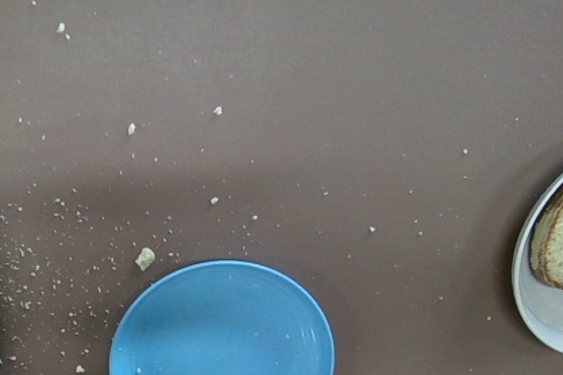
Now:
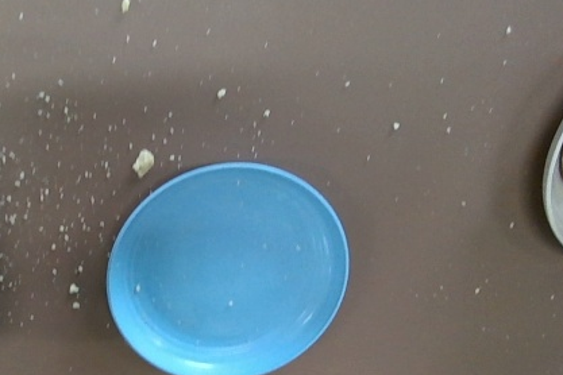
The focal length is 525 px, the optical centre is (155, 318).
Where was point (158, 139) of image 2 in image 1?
[158, 238]
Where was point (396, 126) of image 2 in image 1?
[372, 229]
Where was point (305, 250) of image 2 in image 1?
[294, 338]
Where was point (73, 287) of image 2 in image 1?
[79, 368]
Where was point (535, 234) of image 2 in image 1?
[513, 327]
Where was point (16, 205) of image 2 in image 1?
[31, 293]
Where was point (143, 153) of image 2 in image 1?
[145, 250]
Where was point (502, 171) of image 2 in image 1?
[475, 270]
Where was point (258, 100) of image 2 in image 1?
[247, 206]
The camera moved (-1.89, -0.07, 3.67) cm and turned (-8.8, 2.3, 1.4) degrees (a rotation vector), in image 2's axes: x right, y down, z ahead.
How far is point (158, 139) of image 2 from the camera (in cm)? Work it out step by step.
In image 1: (158, 238)
Lens distortion: small
Without the rotation = (158, 238) rotated by (8.8, -2.3, -1.4) degrees = (134, 153)
Disparity in x = 134 - 158 = -24 px
Pixels from centre = 134 - 155 = -21 px
Depth = (focal length * move right - pixels from centre * move ahead) / disparity = (525 * (-1.89) - (-21) * 3.67) / (-24) = (-992.25 - (-77.07)) / (-24) = -915.18 / (-24) = 38.1 cm
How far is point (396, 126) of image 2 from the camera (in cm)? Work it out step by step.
In image 1: (372, 229)
Lens distortion: small
Without the rotation = (372, 229) rotated by (8.8, -2.3, -1.4) degrees = (352, 140)
Disparity in x = 352 - 396 = -44 px
Pixels from centre = 352 - 155 = 197 px
Depth = (focal length * move right - pixels from centre * move ahead) / disparity = (525 * (-1.89) - 197 * 3.67) / (-44) = (-992.25 - 722.99) / (-44) = -1715.24 / (-44) = 39.0 cm
